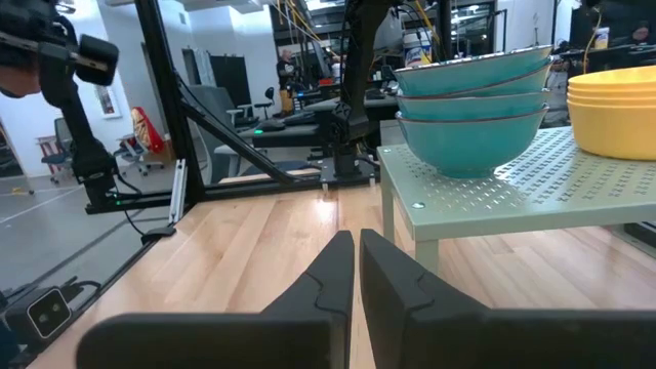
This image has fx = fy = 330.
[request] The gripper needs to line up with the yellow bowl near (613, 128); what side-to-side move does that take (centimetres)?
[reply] right 22.5 centimetres
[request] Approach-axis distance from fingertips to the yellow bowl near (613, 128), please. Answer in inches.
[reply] 6.8 inches
